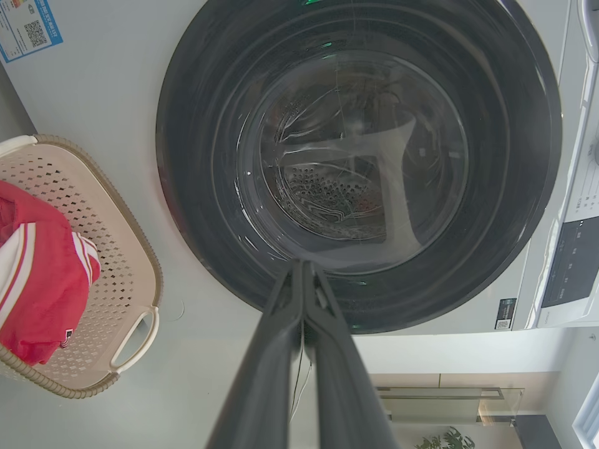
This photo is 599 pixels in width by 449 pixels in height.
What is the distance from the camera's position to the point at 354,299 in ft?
1.454

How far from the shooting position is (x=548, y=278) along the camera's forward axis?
15.70 inches

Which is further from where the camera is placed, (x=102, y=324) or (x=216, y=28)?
(x=102, y=324)

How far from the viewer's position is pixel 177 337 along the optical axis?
0.553 meters

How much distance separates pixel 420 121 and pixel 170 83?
29.6cm

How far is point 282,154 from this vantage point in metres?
0.438

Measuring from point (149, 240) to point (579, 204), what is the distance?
0.576 m

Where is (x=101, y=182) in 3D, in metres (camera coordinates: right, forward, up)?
(-0.254, 0.395, 0.054)

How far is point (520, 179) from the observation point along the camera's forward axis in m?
0.326

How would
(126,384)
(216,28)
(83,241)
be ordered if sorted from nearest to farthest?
(216,28), (83,241), (126,384)

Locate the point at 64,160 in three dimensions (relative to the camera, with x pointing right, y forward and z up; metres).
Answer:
(-0.271, 0.355, 0.074)

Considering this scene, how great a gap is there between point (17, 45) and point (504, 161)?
58.2cm

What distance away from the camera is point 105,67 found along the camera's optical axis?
36.4cm

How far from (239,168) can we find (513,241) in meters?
0.356

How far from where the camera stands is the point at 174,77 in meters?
0.331

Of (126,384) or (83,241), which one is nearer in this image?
(83,241)

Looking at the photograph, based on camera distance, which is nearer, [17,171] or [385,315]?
[17,171]

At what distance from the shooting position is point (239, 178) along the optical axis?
43.2 cm

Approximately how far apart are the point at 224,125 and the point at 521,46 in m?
0.314

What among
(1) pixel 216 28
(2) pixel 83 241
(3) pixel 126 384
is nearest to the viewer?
(1) pixel 216 28

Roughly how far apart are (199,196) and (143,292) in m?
0.198

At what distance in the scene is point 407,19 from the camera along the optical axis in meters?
0.307

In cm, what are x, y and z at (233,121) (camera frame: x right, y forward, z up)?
(-8.2, 38.4, 12.7)
